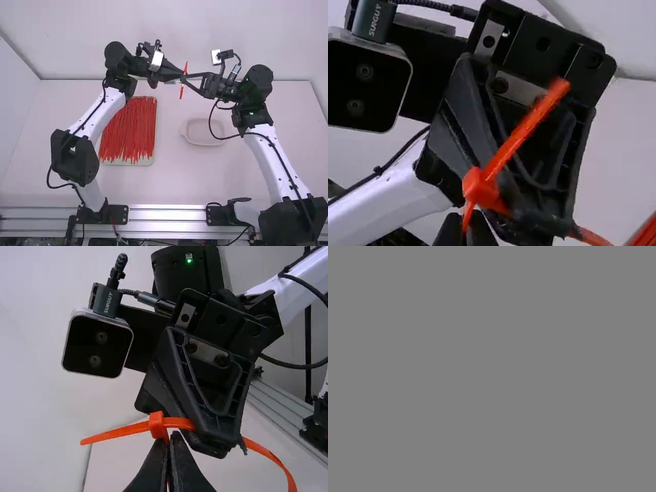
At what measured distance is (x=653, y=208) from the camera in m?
0.584

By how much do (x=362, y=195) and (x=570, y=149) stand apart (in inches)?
9.42

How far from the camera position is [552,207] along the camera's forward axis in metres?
0.084

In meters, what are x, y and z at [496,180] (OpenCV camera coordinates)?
(0.001, 0.016, 0.086)

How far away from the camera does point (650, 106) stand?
764mm

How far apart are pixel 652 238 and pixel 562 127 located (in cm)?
51.6

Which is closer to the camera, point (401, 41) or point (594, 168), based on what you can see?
point (401, 41)

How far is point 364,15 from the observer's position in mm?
126

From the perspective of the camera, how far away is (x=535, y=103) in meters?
0.135

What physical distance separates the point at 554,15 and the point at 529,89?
0.812 meters

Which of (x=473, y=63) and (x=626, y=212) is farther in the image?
(x=626, y=212)

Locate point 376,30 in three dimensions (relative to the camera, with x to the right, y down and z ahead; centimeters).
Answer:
(-5.2, -4.2, 13.1)

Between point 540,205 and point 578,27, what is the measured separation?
0.898 m

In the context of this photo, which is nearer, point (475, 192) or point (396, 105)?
point (475, 192)

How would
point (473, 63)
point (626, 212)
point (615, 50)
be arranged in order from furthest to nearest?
1. point (615, 50)
2. point (626, 212)
3. point (473, 63)

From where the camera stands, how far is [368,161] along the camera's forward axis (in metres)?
0.835

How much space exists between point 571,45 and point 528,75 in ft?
0.077

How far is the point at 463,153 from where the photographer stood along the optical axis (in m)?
0.112

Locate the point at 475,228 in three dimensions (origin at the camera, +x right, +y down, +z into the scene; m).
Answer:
(-0.004, 0.027, 0.078)

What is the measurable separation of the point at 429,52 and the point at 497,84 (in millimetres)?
46

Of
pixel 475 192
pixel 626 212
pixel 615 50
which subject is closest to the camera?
pixel 475 192

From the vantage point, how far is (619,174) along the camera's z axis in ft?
2.293

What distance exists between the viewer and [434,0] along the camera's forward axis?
783 mm
